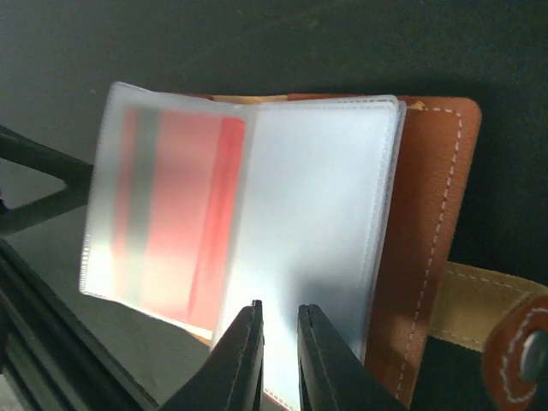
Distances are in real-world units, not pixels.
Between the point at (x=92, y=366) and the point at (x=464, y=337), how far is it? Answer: In the real scene, the point at (x=464, y=337) and the point at (x=92, y=366) are separated by 207 millimeters, point to point.
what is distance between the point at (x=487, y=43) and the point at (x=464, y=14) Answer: In the real scene, the point at (x=487, y=43) and the point at (x=464, y=14) are separated by 11 millimeters, point to point.
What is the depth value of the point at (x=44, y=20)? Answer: The point at (x=44, y=20) appears at a camera distance of 239 millimeters.
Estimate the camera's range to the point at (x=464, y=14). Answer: From the lens, the point at (x=464, y=14) is about 93 millimeters away.
